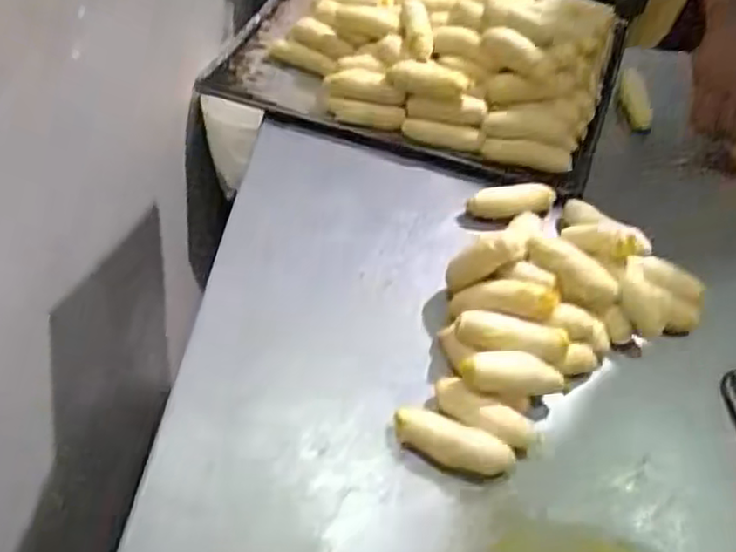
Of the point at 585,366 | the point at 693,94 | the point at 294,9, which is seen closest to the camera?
the point at 585,366

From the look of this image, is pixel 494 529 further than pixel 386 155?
No

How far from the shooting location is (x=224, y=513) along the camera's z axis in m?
0.542

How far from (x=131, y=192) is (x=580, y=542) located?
0.896 metres

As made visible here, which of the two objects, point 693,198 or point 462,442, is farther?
point 693,198

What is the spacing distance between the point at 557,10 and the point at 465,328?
46.7 centimetres

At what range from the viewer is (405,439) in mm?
557

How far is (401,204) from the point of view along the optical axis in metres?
0.727

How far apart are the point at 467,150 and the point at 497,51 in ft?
0.382

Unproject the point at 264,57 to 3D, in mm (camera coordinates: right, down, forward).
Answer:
(-133, -281, 881)

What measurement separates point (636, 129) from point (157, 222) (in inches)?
30.48

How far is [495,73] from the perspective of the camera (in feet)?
2.556

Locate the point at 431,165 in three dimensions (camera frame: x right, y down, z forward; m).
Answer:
(0.071, -0.125, 0.774)

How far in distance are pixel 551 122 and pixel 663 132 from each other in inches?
6.20

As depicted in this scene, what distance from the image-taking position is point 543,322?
0.576 metres

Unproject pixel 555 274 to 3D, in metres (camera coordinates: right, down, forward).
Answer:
(0.161, -0.002, 0.592)

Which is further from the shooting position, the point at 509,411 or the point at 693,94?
the point at 693,94

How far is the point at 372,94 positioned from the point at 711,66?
1.232ft

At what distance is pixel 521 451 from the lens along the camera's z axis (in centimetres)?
56.0

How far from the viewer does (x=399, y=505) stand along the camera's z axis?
1.777 feet

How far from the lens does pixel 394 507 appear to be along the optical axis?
54.1cm

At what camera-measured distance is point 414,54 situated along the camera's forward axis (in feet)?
2.624

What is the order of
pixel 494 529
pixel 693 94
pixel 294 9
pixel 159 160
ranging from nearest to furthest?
pixel 494 529 → pixel 693 94 → pixel 294 9 → pixel 159 160
